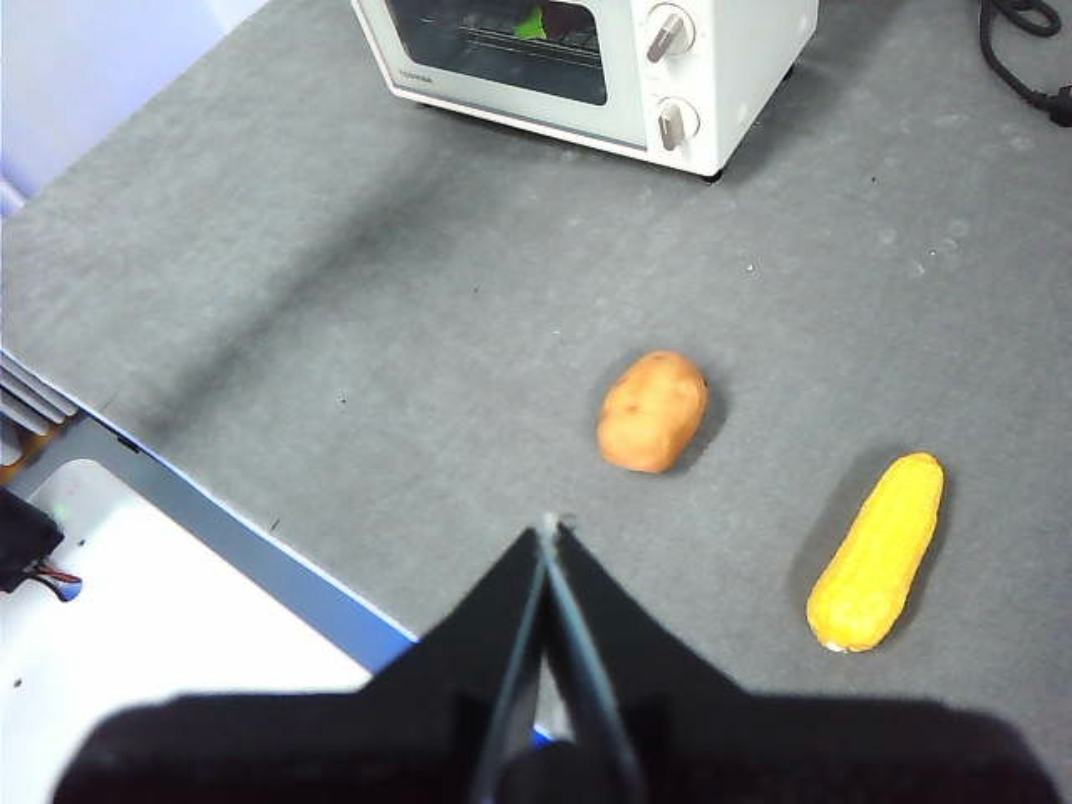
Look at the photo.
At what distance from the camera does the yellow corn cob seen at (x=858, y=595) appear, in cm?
41.0 cm

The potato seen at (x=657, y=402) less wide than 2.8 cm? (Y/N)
N

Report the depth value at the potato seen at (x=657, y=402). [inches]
19.0 in

